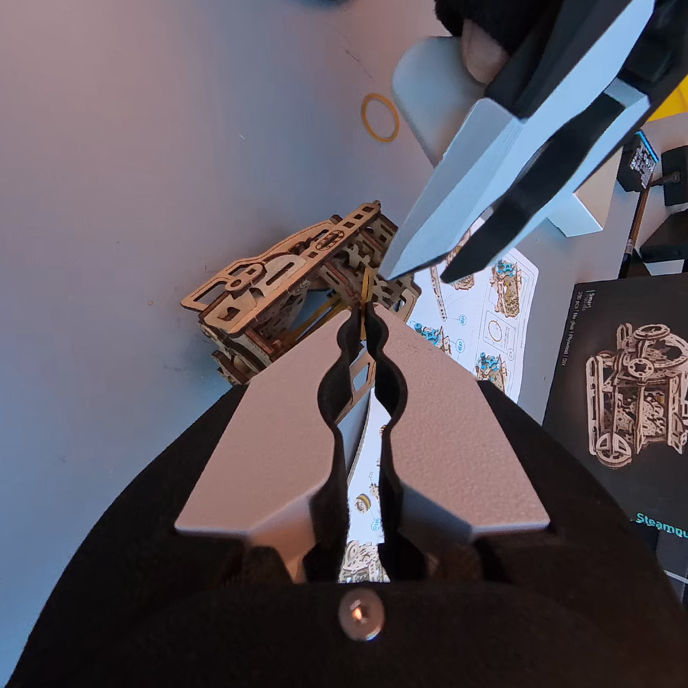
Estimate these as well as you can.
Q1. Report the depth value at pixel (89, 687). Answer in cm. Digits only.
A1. 4.6

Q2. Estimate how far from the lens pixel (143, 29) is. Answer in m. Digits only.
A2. 0.172

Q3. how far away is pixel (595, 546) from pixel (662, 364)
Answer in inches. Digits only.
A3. 12.3

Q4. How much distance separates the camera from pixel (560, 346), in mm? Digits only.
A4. 362

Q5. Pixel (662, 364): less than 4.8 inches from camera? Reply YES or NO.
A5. NO

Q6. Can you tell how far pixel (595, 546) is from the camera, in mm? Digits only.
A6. 59

